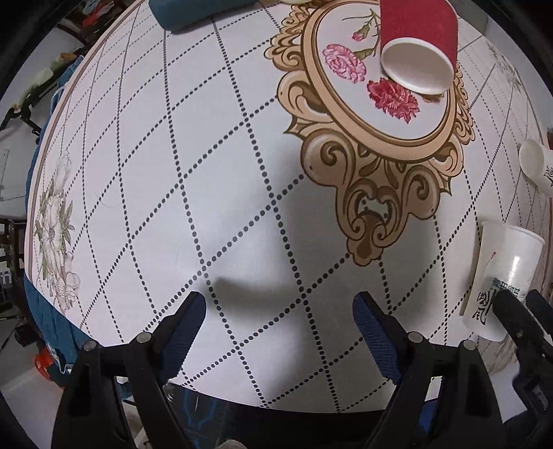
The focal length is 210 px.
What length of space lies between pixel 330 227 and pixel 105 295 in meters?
0.21

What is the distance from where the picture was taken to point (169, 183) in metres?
0.14

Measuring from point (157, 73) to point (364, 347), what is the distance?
315mm

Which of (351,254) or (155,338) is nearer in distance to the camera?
(155,338)

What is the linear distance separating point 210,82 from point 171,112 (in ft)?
0.14

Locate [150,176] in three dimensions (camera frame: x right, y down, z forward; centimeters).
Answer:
(-10.3, -4.7, 14.3)

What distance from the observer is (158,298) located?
0.472 ft

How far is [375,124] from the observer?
5.44 inches

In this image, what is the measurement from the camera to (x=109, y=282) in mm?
147

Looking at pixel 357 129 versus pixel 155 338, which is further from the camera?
pixel 357 129

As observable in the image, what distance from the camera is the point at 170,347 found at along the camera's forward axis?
2.63 inches

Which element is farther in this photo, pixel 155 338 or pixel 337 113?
pixel 337 113

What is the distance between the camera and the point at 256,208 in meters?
0.14

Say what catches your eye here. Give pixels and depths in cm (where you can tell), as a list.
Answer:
- ornate flower medallion [380, 166]: 14.0 cm
- red paper cup [420, 41]
- round table [242, 173]: 14.1 cm

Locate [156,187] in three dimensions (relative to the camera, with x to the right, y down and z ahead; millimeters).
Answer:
(-95, -37, 143)

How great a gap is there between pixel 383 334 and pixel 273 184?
4.42 inches

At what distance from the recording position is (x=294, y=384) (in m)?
0.14

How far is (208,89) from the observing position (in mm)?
139
